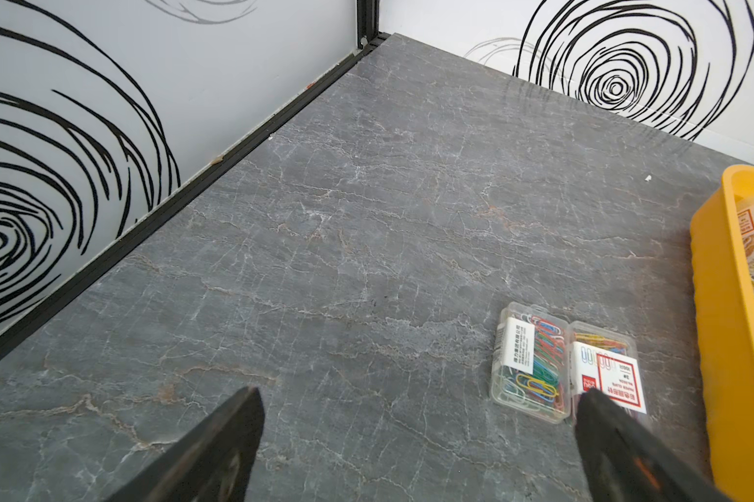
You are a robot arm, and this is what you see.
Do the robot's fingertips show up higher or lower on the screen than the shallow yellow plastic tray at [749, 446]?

higher

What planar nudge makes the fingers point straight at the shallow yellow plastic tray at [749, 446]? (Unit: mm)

197 mm right and 116 mm down

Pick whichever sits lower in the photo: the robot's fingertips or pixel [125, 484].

pixel [125, 484]

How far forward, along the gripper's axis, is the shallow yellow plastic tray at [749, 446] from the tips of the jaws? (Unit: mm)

52 mm

